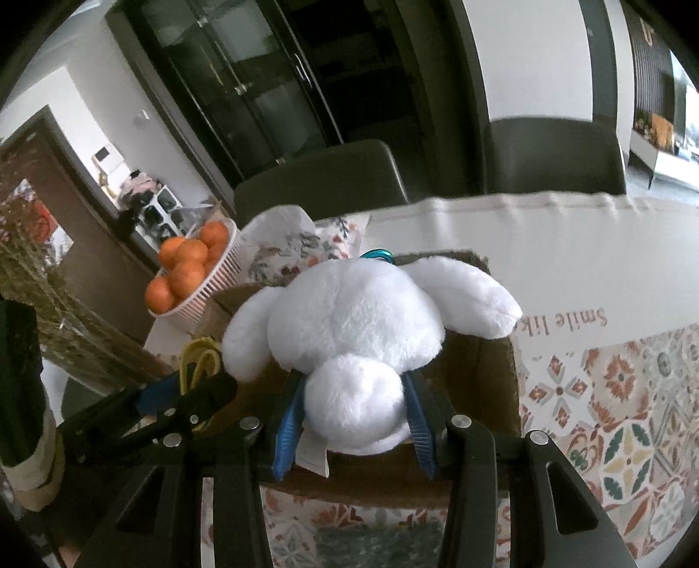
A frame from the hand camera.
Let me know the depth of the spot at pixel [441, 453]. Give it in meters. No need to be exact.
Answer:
0.07 m.
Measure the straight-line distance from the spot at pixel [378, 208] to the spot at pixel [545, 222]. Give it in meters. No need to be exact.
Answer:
0.30 m.
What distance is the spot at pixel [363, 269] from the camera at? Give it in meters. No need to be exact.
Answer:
0.11 m.
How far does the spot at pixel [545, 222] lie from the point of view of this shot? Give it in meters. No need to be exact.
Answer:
0.33 m.
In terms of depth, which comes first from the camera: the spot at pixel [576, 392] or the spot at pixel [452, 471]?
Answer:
The spot at pixel [452, 471].
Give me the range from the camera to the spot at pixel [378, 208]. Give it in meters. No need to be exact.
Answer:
0.48 m.
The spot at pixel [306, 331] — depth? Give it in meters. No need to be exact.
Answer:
0.10 m.
